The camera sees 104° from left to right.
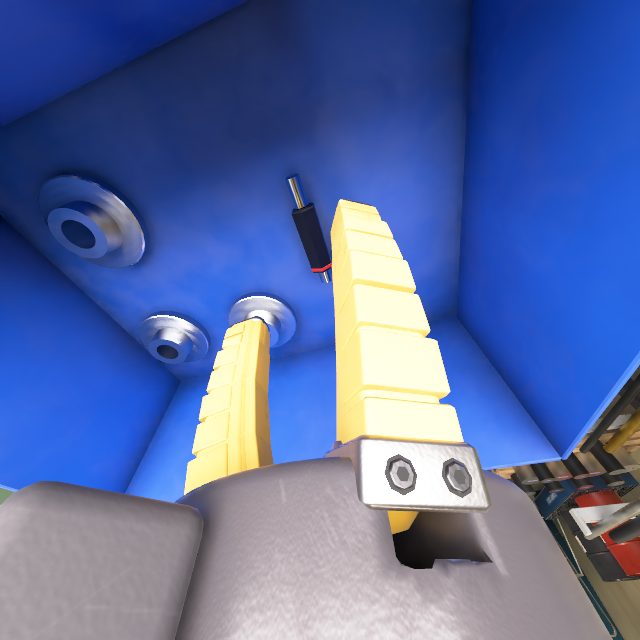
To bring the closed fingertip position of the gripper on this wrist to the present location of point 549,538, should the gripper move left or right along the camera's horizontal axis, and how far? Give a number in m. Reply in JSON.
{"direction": "right", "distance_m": 0.034}

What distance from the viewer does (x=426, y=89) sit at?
0.17 meters

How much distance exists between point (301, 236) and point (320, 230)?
1.8 cm

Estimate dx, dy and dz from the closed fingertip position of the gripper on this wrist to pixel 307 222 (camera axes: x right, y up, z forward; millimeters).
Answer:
(-14, 76, 67)

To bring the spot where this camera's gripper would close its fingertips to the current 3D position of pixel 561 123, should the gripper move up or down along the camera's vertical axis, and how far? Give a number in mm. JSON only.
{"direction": "up", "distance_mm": 85}

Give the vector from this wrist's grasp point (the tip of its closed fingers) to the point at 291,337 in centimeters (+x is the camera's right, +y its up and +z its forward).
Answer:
(-3.9, -2.8, 16.4)

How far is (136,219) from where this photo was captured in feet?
0.70

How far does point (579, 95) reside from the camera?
104mm

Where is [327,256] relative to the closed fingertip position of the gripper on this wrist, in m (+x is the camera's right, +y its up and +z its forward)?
(0.003, 0.054, 0.091)

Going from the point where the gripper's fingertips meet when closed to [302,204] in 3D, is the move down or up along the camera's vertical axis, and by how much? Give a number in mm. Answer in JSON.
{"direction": "up", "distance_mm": 90}

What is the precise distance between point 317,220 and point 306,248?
2.7cm

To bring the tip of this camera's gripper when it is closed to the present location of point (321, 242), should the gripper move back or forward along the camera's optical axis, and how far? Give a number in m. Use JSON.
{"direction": "forward", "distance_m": 0.082}

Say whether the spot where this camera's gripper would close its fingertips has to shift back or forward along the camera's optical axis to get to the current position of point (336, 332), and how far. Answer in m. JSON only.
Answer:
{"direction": "back", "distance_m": 0.065}

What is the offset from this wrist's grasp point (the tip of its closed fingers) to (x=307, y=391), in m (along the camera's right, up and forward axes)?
(-0.018, -0.088, 0.142)

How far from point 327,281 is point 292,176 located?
0.10 meters

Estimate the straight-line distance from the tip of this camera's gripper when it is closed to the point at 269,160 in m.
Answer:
0.14

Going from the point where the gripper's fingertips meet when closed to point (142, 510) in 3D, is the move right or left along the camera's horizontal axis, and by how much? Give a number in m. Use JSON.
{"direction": "left", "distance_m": 0.026}

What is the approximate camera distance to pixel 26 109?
0.554ft

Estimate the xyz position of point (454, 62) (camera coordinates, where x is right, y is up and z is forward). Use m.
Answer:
(0.090, 0.173, 0.165)

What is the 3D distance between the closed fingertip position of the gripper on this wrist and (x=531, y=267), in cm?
13.4
